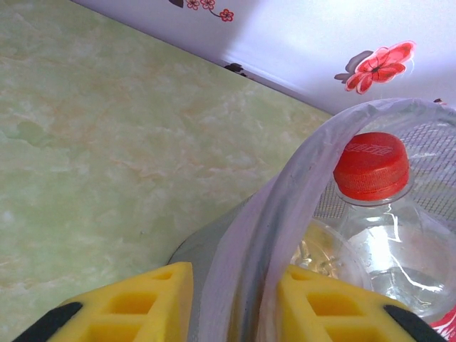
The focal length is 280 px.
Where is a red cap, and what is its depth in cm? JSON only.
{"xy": [371, 172], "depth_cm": 11.2}
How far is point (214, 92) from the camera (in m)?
0.450
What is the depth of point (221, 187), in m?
0.400
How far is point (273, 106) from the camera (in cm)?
49.1
